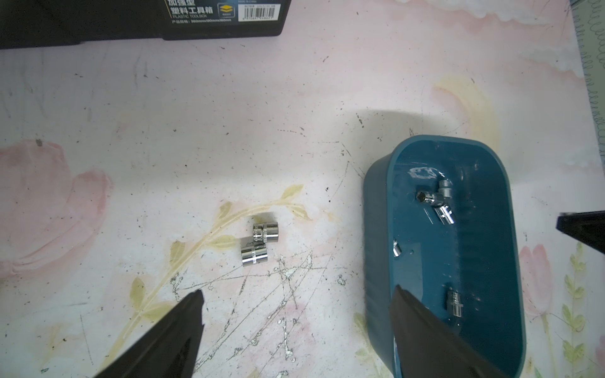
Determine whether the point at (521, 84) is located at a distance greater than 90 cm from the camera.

nope

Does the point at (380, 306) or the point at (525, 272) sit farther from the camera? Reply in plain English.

The farther one is the point at (525, 272).

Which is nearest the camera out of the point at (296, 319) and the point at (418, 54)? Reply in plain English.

Should be the point at (296, 319).

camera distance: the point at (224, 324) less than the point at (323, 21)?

yep

